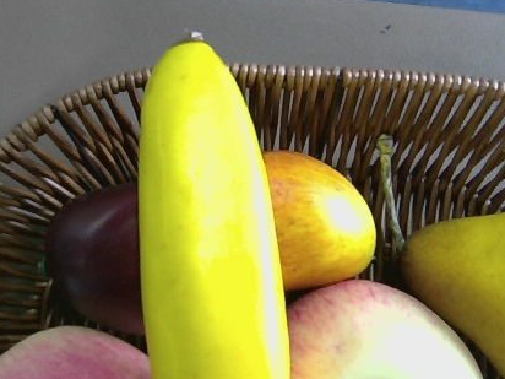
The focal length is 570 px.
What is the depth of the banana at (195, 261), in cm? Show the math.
True span ≈ 3.8 cm
Opposite edges: (141, 267), (277, 254)
Apparent span = √((277 − 141)² + (267 − 254)²) = 137 px
Distance from the camera = focal length × true span / apparent span = 570 × 3.8 / 137 = 15.8 cm
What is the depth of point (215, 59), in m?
0.18
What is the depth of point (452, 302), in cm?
20.5
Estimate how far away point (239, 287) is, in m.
0.15
